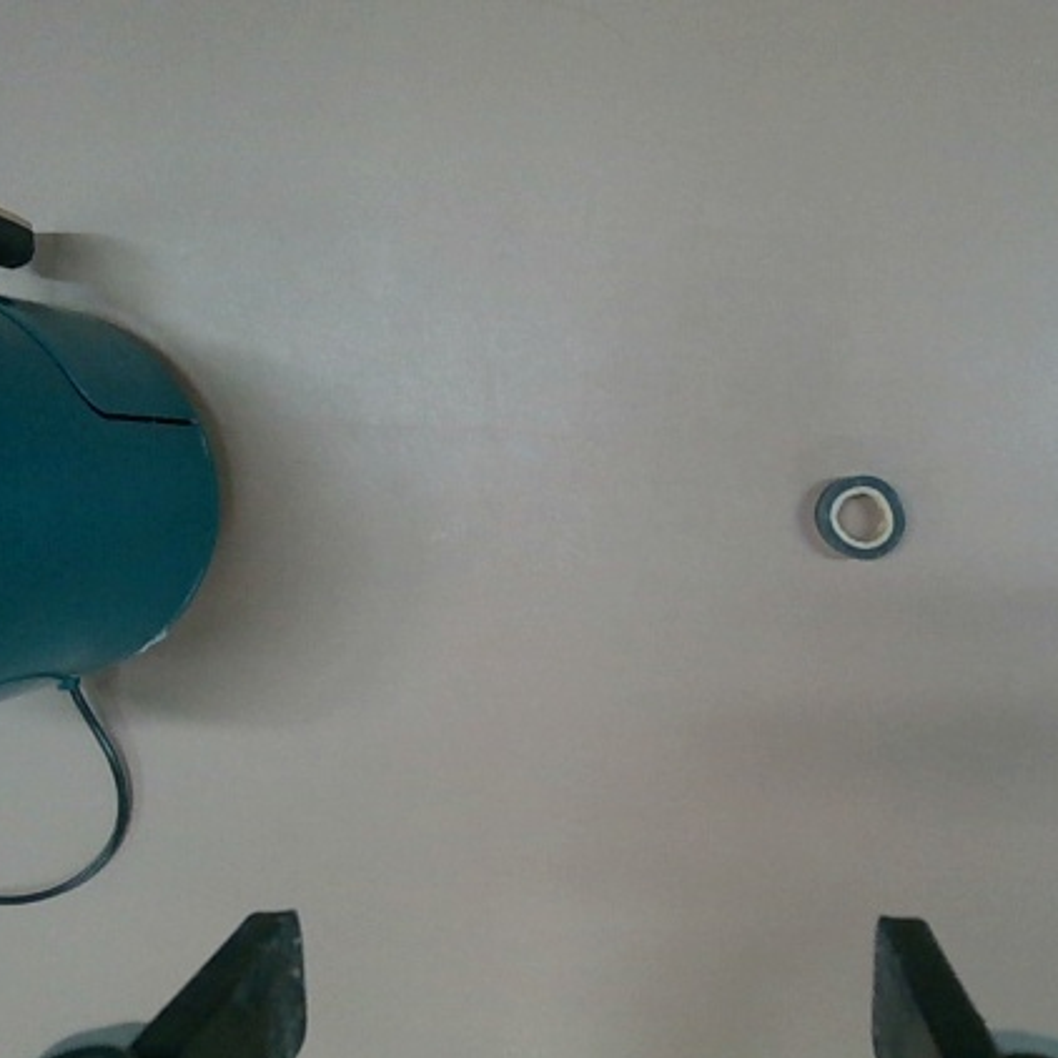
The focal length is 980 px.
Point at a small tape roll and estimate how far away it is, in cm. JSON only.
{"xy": [868, 495], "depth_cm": 61.0}
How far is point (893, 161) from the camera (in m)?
0.59
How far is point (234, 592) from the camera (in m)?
0.63
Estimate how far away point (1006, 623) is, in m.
0.63
